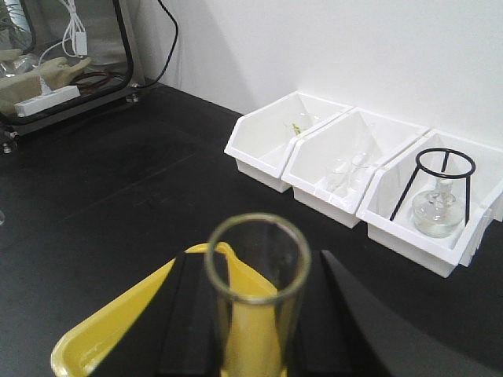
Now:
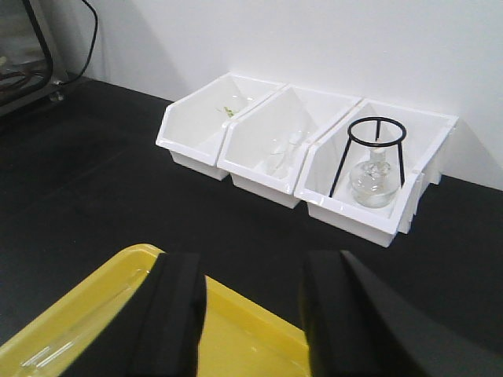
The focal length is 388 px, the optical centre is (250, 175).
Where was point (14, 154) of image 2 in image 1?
[94, 148]
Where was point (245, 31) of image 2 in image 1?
[319, 54]
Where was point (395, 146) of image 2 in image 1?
[463, 179]
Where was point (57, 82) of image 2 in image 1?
[135, 86]
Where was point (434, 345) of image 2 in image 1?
on the gripper
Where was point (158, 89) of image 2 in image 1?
[226, 100]
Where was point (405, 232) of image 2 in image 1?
[466, 265]
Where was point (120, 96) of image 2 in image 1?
[190, 104]
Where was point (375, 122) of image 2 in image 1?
[443, 153]
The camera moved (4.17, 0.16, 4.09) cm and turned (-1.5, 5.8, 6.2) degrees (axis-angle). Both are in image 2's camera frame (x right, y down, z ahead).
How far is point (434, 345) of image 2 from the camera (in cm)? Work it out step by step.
Match in image 1: it moves with the camera, so can't triangulate
Depth by eye ≈ 6.9 cm
